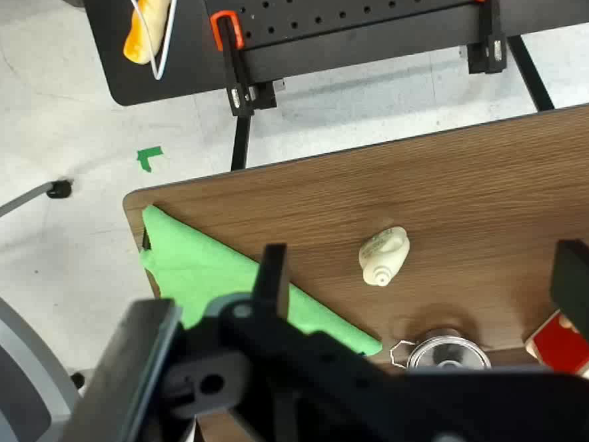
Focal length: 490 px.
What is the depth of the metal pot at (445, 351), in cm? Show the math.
Actual size ≈ 11.3 cm
Edges: (392, 347), (481, 349)
Size in the image = sqrt((481 - 392)^2 + (349 - 347)^2) = 89 px
Distance from the camera = focal length * actual size / size in the image = 490 * 11.3 / 89 = 62.2 cm
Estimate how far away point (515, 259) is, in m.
0.575
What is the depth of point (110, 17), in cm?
54.2
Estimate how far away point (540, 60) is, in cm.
117.3
